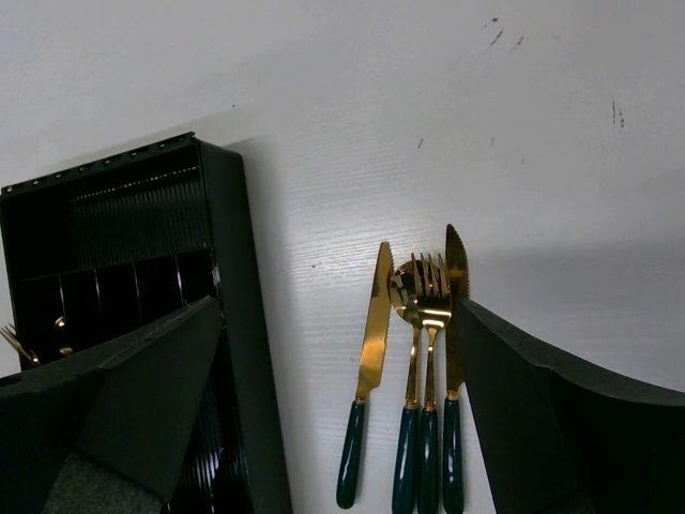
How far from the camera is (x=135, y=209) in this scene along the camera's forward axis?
36.2cm

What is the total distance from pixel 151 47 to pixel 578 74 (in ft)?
1.10

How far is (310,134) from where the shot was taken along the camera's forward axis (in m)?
0.31

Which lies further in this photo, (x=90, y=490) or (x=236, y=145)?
(x=236, y=145)

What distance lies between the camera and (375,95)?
11.63 inches

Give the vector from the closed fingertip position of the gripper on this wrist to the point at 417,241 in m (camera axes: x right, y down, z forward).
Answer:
(0.051, -0.028, 0.140)

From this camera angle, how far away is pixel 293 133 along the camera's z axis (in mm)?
317

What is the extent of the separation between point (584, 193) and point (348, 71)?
0.587ft

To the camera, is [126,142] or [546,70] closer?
[546,70]

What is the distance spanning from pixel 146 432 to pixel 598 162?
0.27m

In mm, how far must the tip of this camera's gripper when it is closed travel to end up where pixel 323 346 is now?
174

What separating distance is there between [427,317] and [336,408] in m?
0.10

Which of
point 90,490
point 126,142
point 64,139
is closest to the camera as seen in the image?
point 90,490

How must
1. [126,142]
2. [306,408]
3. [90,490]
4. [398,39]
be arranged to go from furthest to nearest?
[126,142] → [306,408] → [398,39] → [90,490]

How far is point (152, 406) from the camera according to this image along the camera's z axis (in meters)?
0.10

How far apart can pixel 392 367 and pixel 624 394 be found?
23.9 cm

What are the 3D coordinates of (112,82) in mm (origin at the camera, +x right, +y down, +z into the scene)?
(-215, -154, 375)

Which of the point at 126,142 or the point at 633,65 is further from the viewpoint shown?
the point at 126,142

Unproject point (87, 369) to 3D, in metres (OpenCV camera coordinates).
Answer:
(-0.052, 0.023, 0.082)

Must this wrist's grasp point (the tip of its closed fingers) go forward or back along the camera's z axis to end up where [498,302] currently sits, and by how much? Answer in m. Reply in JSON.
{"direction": "forward", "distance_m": 0.124}

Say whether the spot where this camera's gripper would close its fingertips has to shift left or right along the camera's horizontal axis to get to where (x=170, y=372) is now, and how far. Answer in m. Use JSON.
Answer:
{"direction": "left", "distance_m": 0.042}

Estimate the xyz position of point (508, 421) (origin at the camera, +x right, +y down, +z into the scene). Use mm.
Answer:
(37, 40, 99)

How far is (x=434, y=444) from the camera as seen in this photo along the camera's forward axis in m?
0.28

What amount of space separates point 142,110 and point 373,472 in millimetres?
352

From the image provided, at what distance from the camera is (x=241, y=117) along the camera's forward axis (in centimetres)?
33.2

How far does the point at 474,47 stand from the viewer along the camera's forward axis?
0.893 ft

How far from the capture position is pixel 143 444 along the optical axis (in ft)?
0.32
